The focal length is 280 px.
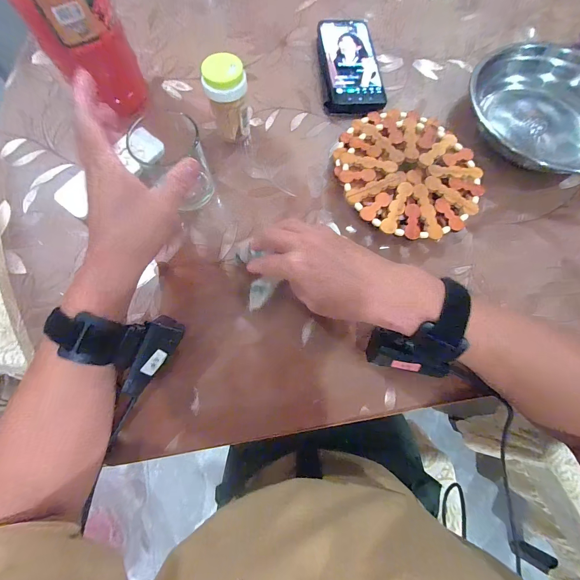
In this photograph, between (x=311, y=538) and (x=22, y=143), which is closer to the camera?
(x=311, y=538)

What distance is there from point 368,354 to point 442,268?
0.15 m

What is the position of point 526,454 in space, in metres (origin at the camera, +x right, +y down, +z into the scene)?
(0.584, 0.407, 0.690)

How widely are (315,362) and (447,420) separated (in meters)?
0.98

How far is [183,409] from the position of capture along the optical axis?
272 millimetres

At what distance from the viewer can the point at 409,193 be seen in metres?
0.32

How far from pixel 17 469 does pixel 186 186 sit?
25.0 centimetres

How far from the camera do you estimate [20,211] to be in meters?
0.33

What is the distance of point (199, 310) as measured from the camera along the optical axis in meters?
0.30

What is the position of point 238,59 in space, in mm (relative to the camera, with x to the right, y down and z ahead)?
(-55, -243, 294)

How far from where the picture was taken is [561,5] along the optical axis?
1.596 feet

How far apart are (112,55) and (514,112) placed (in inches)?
21.04

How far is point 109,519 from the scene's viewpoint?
71.4 cm

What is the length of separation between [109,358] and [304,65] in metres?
0.47

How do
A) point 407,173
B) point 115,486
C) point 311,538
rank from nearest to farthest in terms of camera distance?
point 311,538
point 407,173
point 115,486

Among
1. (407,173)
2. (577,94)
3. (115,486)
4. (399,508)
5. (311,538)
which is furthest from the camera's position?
(115,486)

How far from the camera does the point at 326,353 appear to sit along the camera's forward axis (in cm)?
29.2

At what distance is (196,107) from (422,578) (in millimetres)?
538

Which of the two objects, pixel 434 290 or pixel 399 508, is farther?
pixel 399 508

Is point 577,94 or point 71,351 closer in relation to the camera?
point 71,351

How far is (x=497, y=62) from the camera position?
364 millimetres

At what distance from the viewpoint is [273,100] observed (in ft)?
1.29

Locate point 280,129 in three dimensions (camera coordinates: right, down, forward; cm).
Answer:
(-1.4, -21.8, 38.0)
